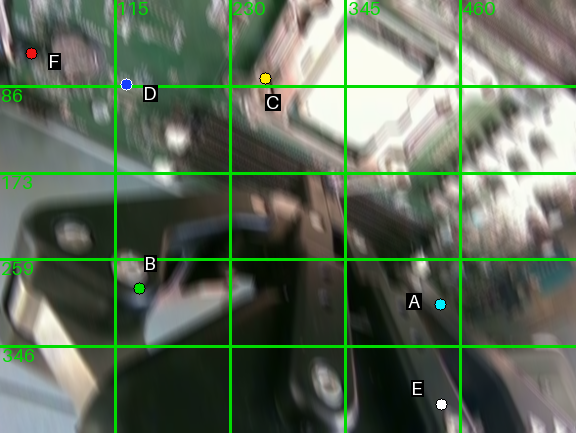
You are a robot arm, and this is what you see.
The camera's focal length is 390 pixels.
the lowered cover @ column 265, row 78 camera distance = 6.6 inches
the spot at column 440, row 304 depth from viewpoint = 4.4 inches
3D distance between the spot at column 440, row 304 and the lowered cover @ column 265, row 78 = 4.5 inches
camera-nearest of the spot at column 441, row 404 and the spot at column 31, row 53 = The spot at column 441, row 404
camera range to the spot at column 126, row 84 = 7.1 inches
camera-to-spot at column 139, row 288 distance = 2.7 inches
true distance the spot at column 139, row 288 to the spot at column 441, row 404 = 2.3 inches
